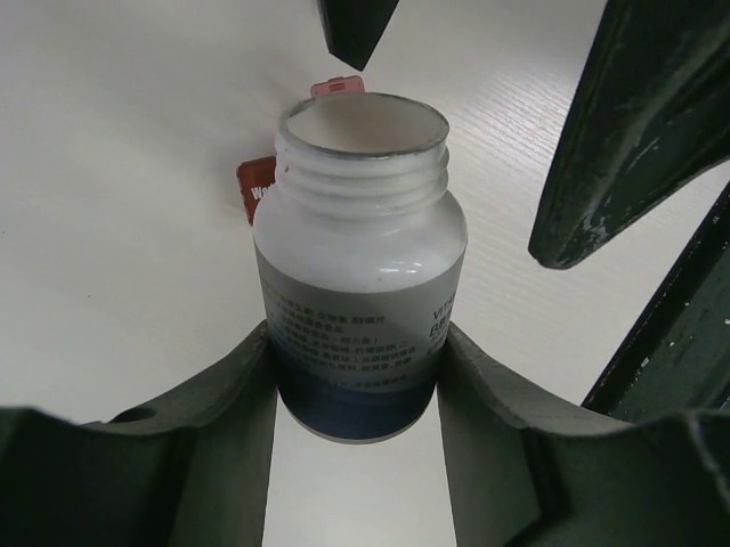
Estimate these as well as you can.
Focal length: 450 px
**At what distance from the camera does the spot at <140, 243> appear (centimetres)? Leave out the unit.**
29.8

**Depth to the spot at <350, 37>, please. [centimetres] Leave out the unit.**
13.4

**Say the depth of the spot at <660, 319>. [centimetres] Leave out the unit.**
29.9

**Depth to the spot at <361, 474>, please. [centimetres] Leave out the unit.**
32.8

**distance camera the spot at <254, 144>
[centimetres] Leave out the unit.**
28.3

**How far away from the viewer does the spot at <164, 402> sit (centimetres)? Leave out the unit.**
8.4

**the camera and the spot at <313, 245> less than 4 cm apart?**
no

